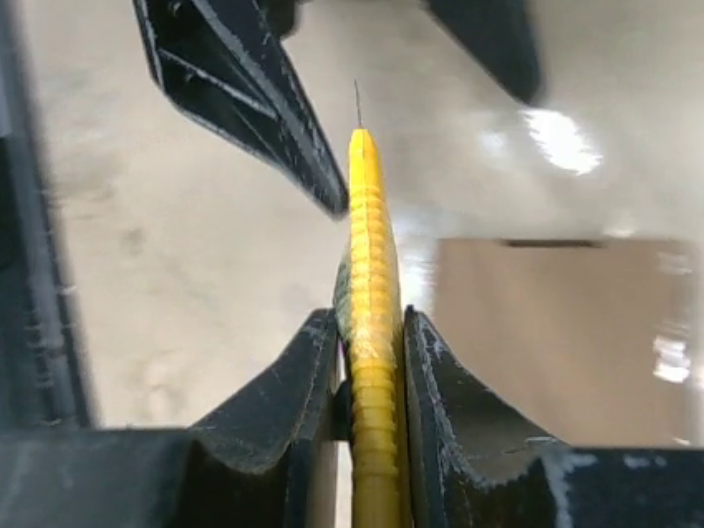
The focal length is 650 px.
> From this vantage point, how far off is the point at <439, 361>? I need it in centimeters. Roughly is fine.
approximately 11 cm
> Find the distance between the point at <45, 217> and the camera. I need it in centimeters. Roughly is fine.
approximately 57 cm
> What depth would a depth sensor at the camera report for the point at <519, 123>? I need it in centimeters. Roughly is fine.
approximately 39 cm
